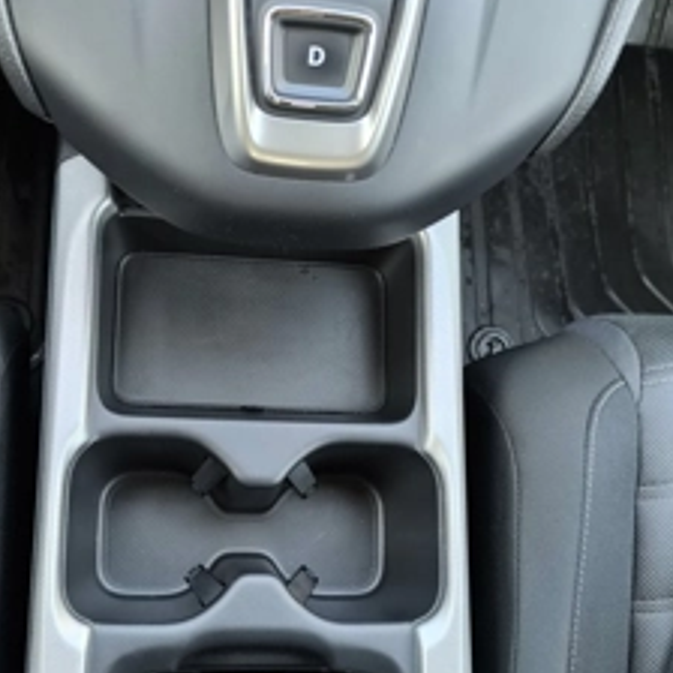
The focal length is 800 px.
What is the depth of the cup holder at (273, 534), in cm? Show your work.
Edges: (67, 530), (438, 530)
True size ~ 22.0 cm
Size in the image = 438 - 67 = 371 px
Depth = focal length * true size / size in the image = 800 * 22.0 / 371 = 47.4 cm
